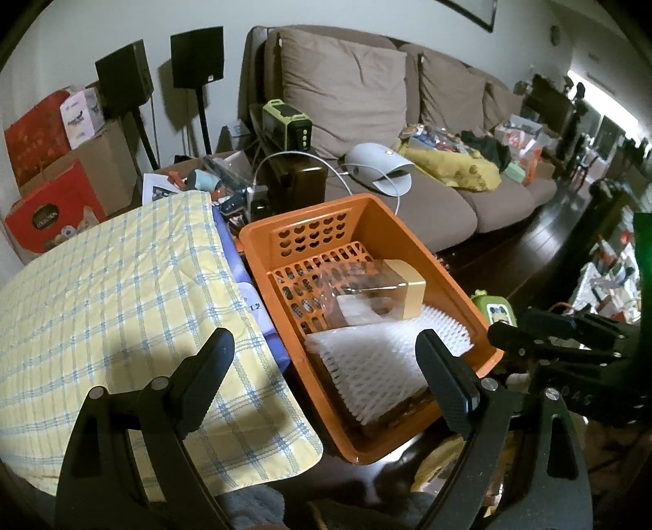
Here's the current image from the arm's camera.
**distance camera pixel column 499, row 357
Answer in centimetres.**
About 23.7 centimetres.

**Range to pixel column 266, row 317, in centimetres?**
About 25.8 centimetres.

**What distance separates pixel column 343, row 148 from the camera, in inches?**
About 31.0 inches.

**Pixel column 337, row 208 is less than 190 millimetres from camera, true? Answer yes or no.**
No.

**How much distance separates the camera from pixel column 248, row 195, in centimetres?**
About 58.2 centimetres.

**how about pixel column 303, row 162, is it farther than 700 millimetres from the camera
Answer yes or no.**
No.

